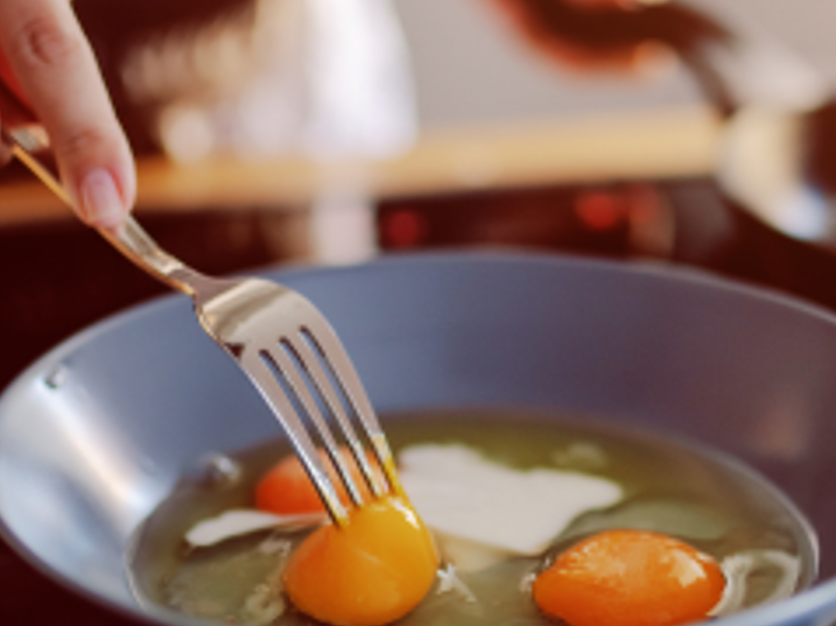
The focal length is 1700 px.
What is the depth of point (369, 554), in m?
0.343
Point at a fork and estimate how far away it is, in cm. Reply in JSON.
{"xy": [267, 354], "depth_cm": 36.2}
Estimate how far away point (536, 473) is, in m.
0.408
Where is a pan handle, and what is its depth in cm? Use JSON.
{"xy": [687, 36], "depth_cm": 56.5}
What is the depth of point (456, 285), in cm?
43.2
